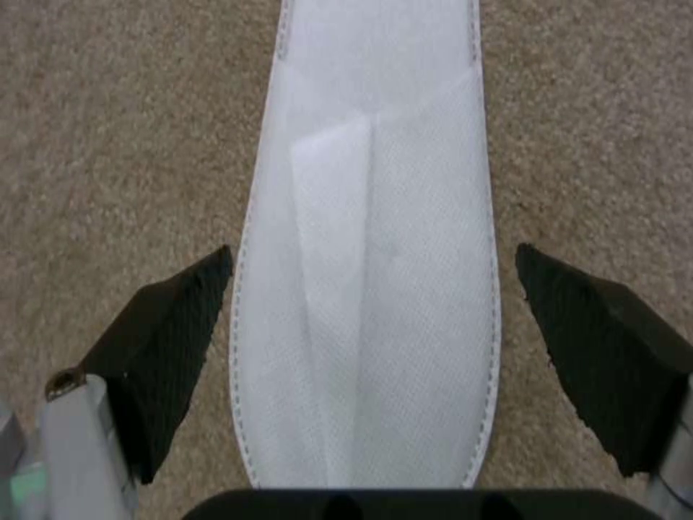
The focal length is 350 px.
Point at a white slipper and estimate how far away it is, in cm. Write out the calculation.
Pixel: (376, 253)
Endpoints: (241, 244), (495, 244)
Size in the image = 495 - 241 = 254 px
Physical size ≈ 10.8 cm
Depth = focal length * physical size / size in the image = 350 * 10.8 / 254 = 14.9 cm
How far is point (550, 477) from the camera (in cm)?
13.9
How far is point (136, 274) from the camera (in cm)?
15.7
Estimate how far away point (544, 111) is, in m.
0.154
